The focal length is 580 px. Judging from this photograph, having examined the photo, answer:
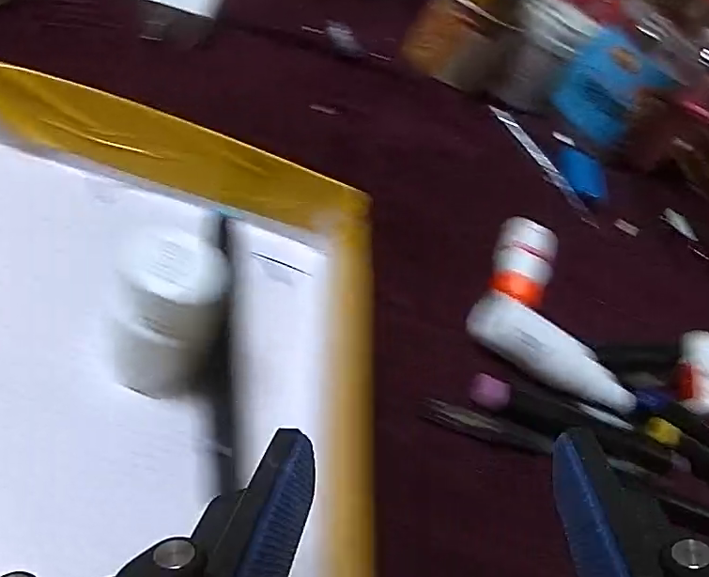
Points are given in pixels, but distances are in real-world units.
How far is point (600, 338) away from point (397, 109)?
0.225 meters

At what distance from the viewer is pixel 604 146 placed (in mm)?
526

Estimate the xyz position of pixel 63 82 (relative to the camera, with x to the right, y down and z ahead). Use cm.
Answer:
(-13.4, -9.2, 22.7)

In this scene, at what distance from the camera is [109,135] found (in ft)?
0.808

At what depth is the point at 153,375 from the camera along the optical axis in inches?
7.75

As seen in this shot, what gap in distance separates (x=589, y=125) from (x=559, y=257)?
20.1 cm

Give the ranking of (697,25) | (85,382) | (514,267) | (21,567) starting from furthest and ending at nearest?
1. (697,25)
2. (514,267)
3. (85,382)
4. (21,567)

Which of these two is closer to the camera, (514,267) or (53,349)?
(53,349)

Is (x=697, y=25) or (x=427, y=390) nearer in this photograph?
(x=427, y=390)

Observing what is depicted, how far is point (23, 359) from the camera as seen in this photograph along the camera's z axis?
187 mm

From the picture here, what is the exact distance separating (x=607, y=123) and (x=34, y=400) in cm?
52.3

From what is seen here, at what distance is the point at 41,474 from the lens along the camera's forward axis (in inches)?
6.52

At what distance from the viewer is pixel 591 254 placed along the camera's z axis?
42.3cm

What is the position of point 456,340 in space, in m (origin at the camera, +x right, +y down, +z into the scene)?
(0.053, 0.027, 0.297)

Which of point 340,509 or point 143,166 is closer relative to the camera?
point 340,509

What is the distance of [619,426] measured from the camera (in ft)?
0.952

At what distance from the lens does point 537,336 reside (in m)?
0.286

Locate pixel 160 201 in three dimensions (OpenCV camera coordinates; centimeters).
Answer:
(-9.2, -4.0, 26.1)

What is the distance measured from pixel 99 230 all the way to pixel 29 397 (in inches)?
3.34

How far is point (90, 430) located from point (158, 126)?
136mm

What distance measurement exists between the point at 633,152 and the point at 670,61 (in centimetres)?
12.9

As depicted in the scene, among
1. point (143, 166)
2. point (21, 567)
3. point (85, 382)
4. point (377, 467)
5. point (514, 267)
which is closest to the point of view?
point (21, 567)

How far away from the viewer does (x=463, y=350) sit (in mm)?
295
